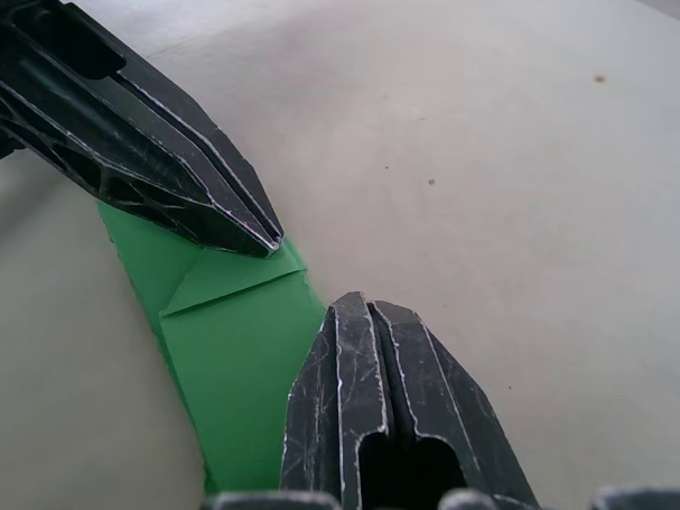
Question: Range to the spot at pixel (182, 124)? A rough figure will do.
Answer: approx. 10 cm

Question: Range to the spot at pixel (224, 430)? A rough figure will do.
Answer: approx. 9 cm

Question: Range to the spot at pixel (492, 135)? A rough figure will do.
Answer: approx. 16 cm

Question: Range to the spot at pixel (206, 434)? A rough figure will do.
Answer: approx. 9 cm

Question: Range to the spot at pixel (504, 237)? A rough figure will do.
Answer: approx. 13 cm

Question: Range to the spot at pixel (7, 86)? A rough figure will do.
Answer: approx. 9 cm

